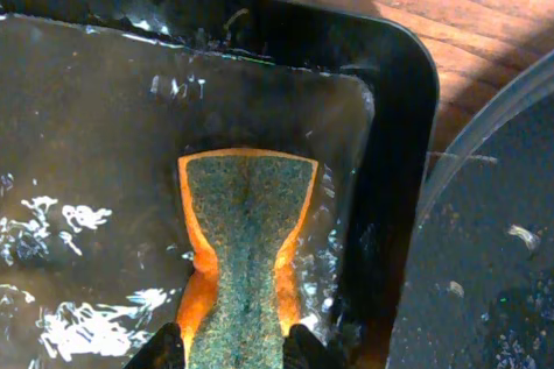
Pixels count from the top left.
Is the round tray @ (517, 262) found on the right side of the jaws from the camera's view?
Yes.
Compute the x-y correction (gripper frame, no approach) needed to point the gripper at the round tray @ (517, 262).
Right by 13.1 cm, then down by 2.6 cm.
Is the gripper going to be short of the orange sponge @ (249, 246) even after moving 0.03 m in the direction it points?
Yes.
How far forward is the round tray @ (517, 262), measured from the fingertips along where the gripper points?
Roughly 7.5 cm.
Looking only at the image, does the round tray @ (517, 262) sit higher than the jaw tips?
Yes.
